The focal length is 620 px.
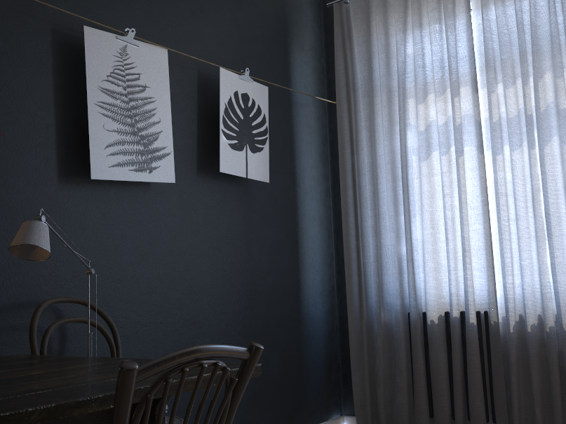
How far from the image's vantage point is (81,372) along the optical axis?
158cm

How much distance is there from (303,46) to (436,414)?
2.46 metres

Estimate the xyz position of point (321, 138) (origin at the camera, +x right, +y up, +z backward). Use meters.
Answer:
(0.26, 0.50, -4.21)

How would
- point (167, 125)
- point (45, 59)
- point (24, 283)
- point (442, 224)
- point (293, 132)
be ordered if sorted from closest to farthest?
1. point (24, 283)
2. point (45, 59)
3. point (167, 125)
4. point (442, 224)
5. point (293, 132)

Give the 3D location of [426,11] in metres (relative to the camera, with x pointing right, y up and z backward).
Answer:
(0.87, 1.22, -3.73)

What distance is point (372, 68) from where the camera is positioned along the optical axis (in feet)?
12.9

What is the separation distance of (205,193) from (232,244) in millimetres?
326

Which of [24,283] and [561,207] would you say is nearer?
[24,283]

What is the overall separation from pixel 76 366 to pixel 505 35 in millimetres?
2774

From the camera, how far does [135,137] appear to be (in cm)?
282

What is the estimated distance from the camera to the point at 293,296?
377 centimetres

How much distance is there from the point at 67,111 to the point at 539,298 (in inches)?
96.9

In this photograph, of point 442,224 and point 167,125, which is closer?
point 167,125

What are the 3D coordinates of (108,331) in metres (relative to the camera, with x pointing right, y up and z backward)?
(-0.75, -0.52, -2.71)

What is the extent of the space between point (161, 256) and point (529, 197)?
1.92 meters

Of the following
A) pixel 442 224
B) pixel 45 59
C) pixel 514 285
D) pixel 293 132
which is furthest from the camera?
pixel 293 132

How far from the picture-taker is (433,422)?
352 centimetres

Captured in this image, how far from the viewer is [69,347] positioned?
2560mm

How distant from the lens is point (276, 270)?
3.67m

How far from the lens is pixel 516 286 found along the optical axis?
325 centimetres

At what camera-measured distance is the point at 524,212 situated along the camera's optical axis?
322 cm

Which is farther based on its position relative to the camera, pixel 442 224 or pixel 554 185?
pixel 442 224

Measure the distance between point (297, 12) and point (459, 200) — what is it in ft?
5.55
